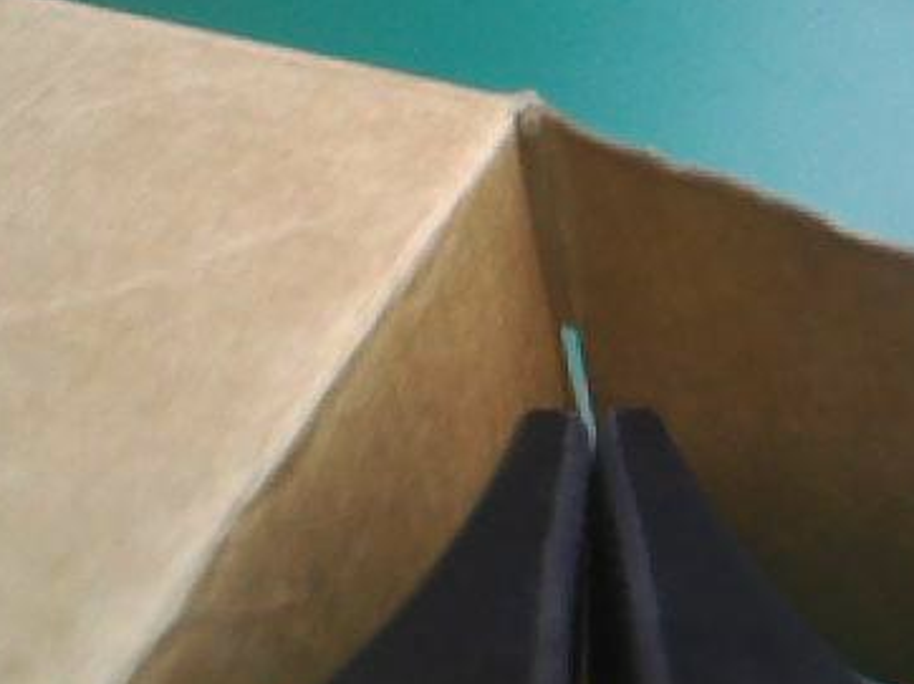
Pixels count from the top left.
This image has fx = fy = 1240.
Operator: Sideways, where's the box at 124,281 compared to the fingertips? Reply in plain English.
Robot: From here, 1.9 inches left.
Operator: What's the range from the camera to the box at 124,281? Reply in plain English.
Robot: About 5.1 inches from the camera.
